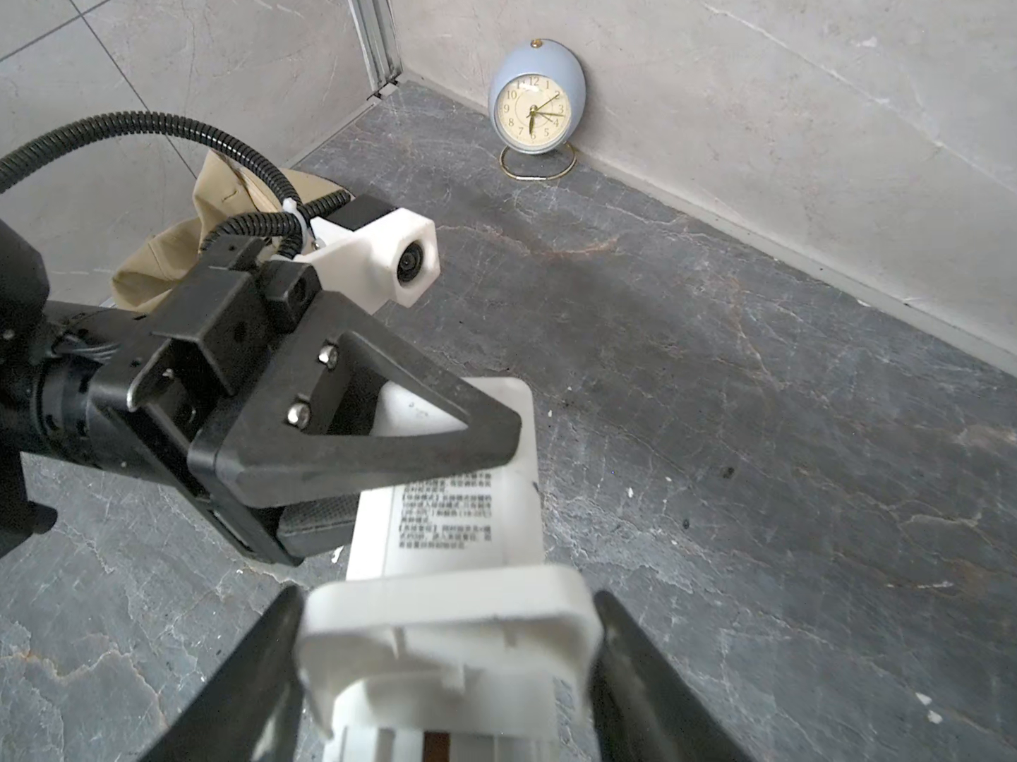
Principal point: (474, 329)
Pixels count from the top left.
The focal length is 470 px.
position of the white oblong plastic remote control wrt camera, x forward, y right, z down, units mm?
(131, -1, 48)

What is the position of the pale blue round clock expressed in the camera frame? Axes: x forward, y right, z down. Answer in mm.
(432, 76, -201)

